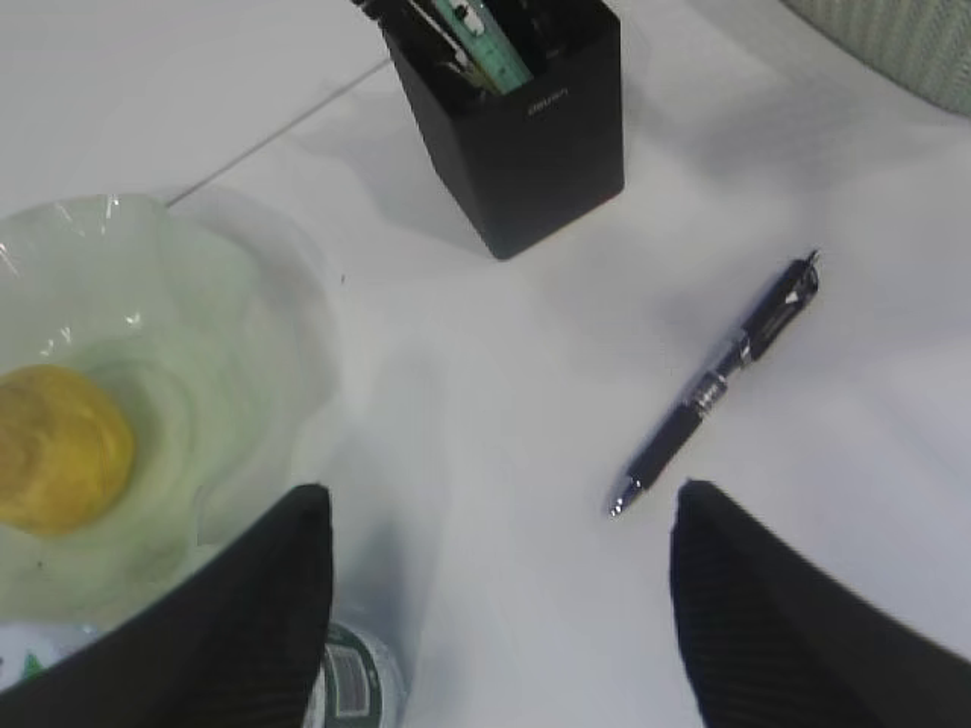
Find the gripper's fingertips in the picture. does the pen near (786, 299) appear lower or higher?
higher

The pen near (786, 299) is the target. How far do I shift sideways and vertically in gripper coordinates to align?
12.5 centimeters to the right and 2.7 centimeters down

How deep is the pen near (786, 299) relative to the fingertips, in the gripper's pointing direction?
about 20.7 centimeters

